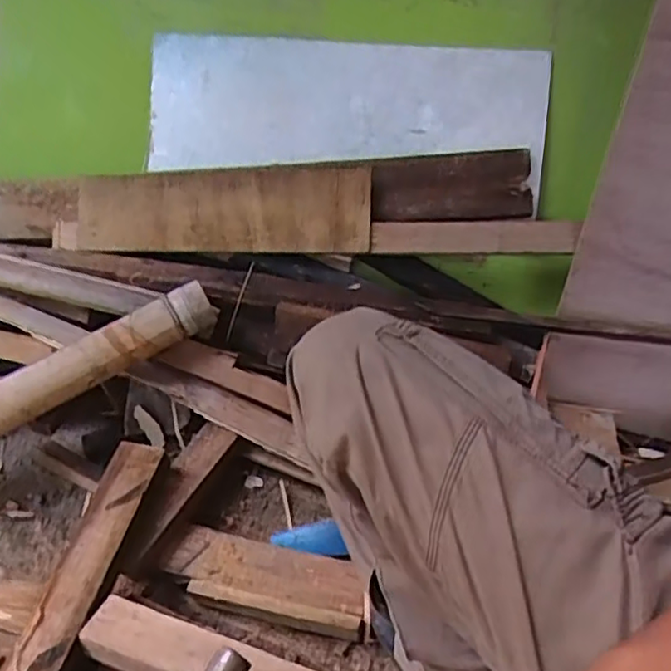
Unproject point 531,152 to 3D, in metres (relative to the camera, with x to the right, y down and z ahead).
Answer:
(0.289, -0.269, 0.957)

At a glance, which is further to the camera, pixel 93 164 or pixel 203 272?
pixel 93 164

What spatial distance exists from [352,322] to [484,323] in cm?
44.7

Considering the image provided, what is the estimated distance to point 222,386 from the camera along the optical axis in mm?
883

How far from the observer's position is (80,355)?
825 millimetres

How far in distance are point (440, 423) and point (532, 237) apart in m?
0.558

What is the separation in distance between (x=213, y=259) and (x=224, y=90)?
10.39 inches

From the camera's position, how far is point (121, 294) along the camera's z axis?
90.7 centimetres

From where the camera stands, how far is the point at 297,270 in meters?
0.946

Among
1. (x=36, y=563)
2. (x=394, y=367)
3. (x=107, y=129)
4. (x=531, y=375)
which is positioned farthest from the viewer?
(x=107, y=129)

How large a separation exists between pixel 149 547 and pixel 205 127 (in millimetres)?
606

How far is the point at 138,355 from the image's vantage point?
0.829m

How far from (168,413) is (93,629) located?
30.7cm

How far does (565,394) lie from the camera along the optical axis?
94.9 cm

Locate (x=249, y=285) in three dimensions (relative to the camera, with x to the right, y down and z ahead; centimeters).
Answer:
(-12.1, -7.1, 91.9)

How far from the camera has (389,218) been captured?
926 mm

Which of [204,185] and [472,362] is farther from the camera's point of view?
[204,185]

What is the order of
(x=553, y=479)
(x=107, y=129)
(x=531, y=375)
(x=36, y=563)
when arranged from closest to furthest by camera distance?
(x=553, y=479), (x=36, y=563), (x=531, y=375), (x=107, y=129)

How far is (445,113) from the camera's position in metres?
0.968

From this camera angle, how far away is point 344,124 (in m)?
0.972

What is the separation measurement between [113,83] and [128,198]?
258 millimetres

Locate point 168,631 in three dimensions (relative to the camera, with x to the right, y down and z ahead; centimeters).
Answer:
(-17.2, 30.6, 67.2)

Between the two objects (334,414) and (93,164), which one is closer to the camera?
(334,414)
